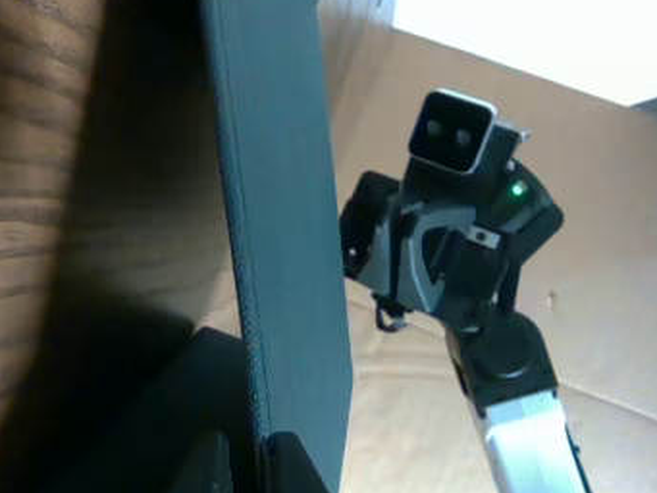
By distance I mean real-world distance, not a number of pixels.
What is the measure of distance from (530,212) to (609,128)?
1.945ft

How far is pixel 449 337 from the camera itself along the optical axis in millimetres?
444

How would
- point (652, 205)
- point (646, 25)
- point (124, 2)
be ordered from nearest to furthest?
point (124, 2) → point (646, 25) → point (652, 205)

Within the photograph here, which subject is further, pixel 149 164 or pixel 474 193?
pixel 474 193

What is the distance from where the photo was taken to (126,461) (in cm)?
19.1

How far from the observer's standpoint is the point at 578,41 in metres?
0.764

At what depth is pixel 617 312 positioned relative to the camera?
3.220 ft

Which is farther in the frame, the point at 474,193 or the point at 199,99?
the point at 474,193

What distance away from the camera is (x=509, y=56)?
36.09 inches

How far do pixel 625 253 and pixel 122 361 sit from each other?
912mm

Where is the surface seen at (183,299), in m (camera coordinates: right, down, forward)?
(-0.064, 0.023, 0.270)

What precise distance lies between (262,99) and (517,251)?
0.356 m

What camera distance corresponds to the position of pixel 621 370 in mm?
989

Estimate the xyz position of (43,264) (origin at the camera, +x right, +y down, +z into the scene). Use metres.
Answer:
(-0.060, 0.004, 0.124)

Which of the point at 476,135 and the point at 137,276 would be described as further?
the point at 476,135

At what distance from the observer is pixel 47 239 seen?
0.122 meters

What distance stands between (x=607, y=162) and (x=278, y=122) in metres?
0.922

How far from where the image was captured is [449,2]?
0.793 metres

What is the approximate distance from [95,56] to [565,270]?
3.127 feet

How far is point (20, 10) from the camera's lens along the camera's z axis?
87mm

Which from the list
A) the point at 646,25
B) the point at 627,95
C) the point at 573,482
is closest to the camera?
the point at 573,482

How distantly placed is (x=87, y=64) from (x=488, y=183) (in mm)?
318

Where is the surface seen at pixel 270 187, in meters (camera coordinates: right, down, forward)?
(-0.012, -0.012, 0.128)
